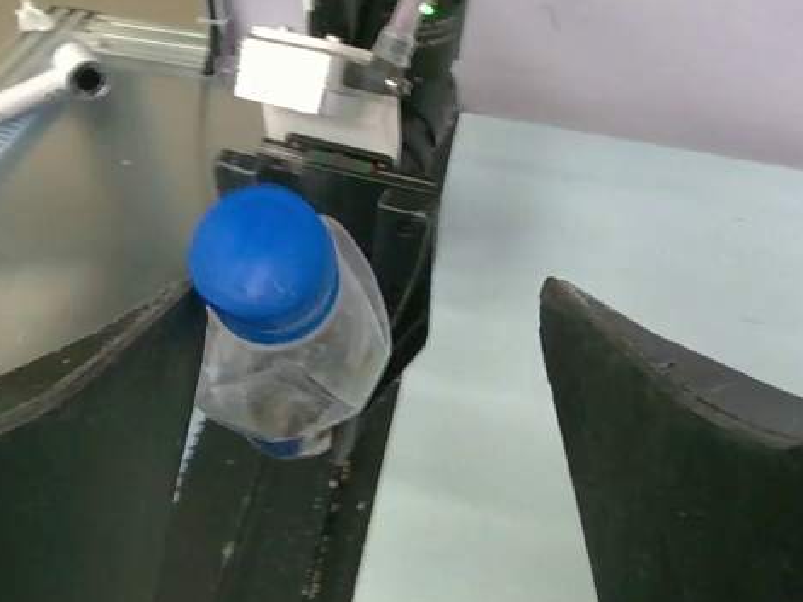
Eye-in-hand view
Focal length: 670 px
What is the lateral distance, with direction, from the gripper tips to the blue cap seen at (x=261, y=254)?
2 centimetres to the left.
